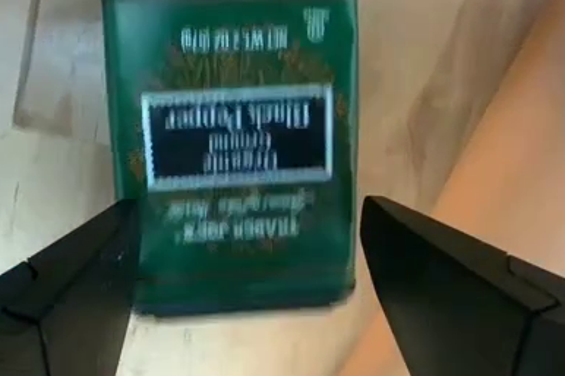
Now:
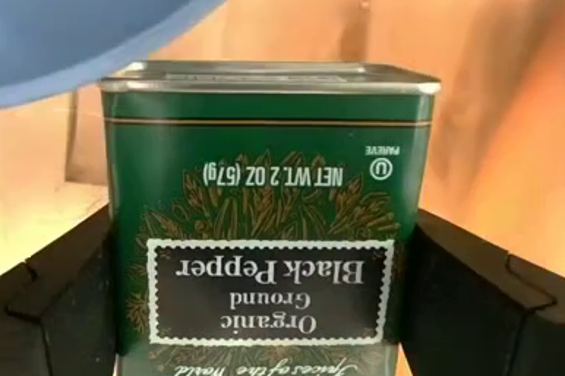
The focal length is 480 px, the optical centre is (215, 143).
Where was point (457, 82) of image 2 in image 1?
[440, 64]
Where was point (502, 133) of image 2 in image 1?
[482, 124]
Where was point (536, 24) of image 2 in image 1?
[526, 11]
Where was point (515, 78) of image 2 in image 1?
[500, 66]
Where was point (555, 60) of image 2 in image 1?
[542, 52]
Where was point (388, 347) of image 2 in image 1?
moved
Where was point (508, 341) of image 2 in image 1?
on the gripper
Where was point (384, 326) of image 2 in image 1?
moved
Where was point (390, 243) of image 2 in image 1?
moved
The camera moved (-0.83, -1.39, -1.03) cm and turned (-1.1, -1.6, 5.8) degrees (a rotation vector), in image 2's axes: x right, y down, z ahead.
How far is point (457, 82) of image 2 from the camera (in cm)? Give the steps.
In image 1: (440, 64)
Lens distortion: small
Without the rotation = (440, 64) rotated by (1.1, 1.6, -5.8) degrees = (448, 30)
Disparity in y = 30 - 82 = -52 px
Pixels from centre = 30 - 143 = -113 px
Depth = (focal length * move down - pixels from centre * move ahead) / disparity = (480 * (-1.39) - (-113) * (-1.03)) / (-52) = (-667.2 - 116.39) / (-52) = -783.59 / (-52) = 15.1 cm
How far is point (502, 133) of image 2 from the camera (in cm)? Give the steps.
In image 1: (482, 124)
Lens distortion: small
Without the rotation = (482, 124) rotated by (1.1, 1.6, -5.8) degrees = (496, 86)
Disparity in y = 86 - 133 = -47 px
Pixels from centre = 86 - 143 = -57 px
Depth = (focal length * move down - pixels from centre * move ahead) / disparity = (480 * (-1.39) - (-57) * (-1.03)) / (-47) = (-667.2 - 58.71) / (-47) = -725.91 / (-47) = 15.4 cm
